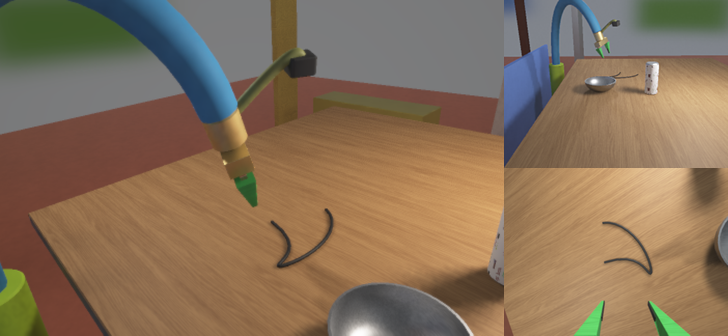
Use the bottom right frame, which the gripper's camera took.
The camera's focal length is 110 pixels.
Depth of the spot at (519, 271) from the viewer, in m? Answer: 0.335 meters
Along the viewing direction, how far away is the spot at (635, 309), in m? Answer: 0.255 meters
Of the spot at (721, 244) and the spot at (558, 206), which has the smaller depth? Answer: The spot at (721, 244)
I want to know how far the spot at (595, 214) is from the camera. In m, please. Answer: 0.285 meters
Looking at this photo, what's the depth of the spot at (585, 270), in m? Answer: 0.286 meters
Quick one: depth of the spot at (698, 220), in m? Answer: 0.232 meters
